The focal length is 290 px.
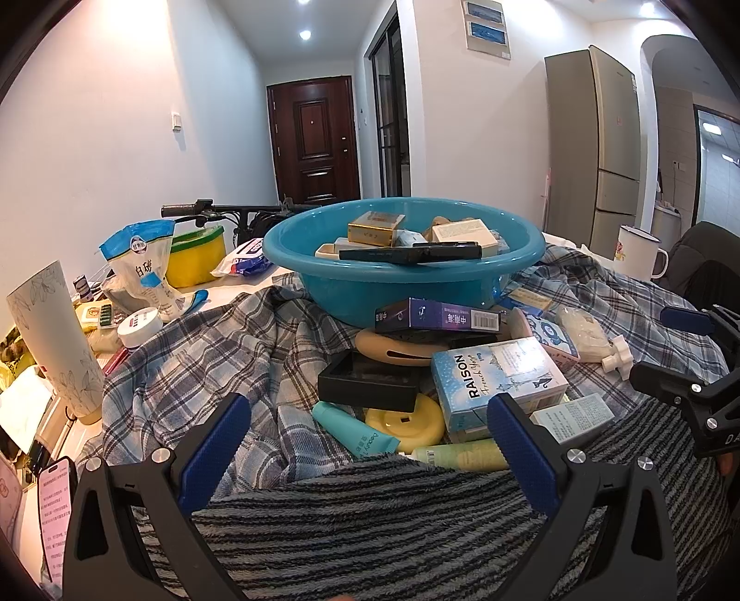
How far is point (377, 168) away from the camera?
2.978 metres

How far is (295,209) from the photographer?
0.794 m

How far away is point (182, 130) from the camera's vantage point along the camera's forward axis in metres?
0.953

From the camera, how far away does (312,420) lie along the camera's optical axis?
0.200m

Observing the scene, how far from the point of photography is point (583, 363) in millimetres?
230

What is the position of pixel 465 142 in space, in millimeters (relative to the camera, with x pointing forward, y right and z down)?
(1384, 562, -998)

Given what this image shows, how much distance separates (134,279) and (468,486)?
1.470ft

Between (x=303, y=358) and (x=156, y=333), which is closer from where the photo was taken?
(x=303, y=358)

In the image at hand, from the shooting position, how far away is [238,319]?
323mm

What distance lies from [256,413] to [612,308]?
0.448 m

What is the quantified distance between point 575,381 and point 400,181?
2.527 m

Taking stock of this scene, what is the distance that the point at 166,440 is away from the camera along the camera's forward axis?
166 millimetres

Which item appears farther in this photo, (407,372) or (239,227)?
(239,227)

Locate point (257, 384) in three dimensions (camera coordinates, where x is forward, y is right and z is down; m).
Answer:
(0.223, -0.095, 0.061)

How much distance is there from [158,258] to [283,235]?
197mm

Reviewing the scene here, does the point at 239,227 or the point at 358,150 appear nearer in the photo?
the point at 239,227

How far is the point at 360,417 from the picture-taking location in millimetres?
200

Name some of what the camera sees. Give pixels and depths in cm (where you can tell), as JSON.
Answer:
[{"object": "sugar bag", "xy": [138, 273], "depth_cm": 29.5}, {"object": "teal tube", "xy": [356, 432], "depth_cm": 17.6}, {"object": "patterned cup", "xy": [55, 342]}, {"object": "yellow disc", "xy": [407, 423], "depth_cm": 19.2}]
